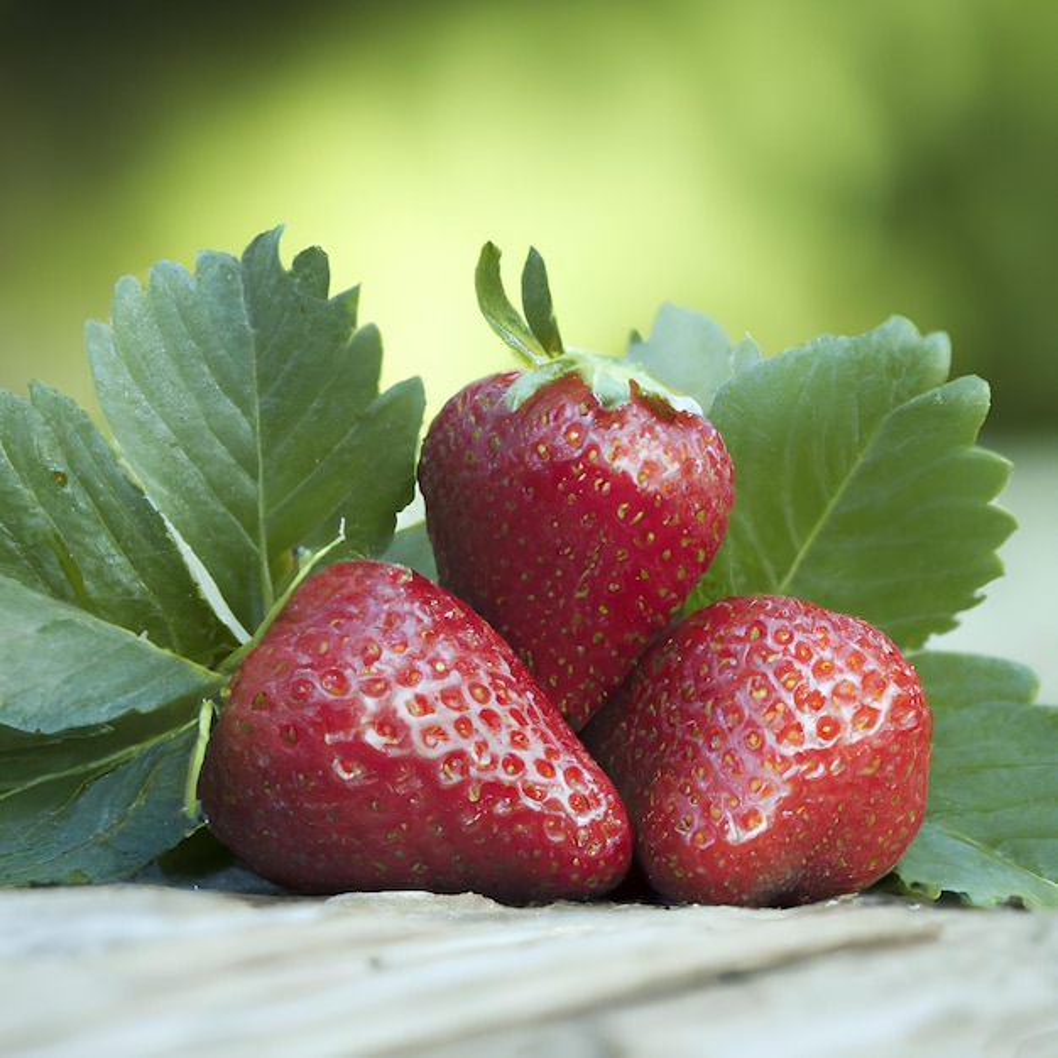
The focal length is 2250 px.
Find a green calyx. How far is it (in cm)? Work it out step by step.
Pixel: (551, 345)
Edge pixels: (475, 281), (700, 413)
Apparent span = √((700 - 475)² + (413 - 281)²) = 261 px
Actual span ≈ 2.7 cm
Distance from the camera = focal length × actual span / apparent span = 2250 × 2.7 / 261 = 23.3 cm
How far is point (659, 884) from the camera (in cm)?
22.7
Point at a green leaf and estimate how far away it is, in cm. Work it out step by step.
Pixel: (256, 414)
Edge pixels: (164, 262), (337, 556)
Apparent span = √((337 - 164)² + (556 - 262)²) = 341 px
Actual span ≈ 3.6 cm
Distance from the camera = focal length × actual span / apparent span = 2250 × 3.6 / 341 = 23.8 cm
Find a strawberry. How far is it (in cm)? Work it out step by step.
Pixel: (572, 504)
Edge pixels: (494, 250), (612, 690)
Apparent span = √((612 - 494)² + (690 - 250)²) = 456 px
Actual span ≈ 4.7 cm
Distance from the camera = focal length × actual span / apparent span = 2250 × 4.7 / 456 = 23.2 cm
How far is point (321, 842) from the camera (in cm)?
21.9
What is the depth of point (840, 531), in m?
0.255
